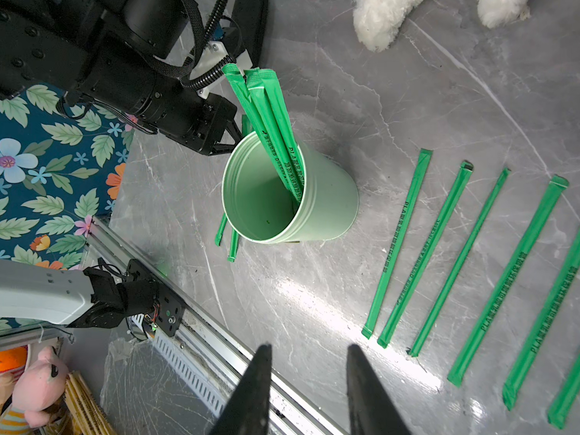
Prompt: What depth does the camera see the point at (518, 335) at? A rough figure will do. Write numbers in words.
Response: Twenty-six centimetres.

Prompt: Which is closest to the camera between the point at (172, 237) and the point at (373, 174)?
Response: The point at (373, 174).

Prompt: Is the point at (24, 365) further back in the scene than the point at (507, 299)? Return a boolean.
Response: True

Prompt: the depth at the point at (347, 283)? A rough figure will do. Write numbers in words.
Response: Thirty-six centimetres.

Prompt: Along the viewing direction, how far away is the point at (351, 340)? A rough figure will do. Write numbers in words.
Response: Thirty-five centimetres.

Prompt: Measure how far the point at (507, 299) and the point at (373, 174) are from each other. A rough figure will do. Write numbers in words.
Response: Twenty centimetres.

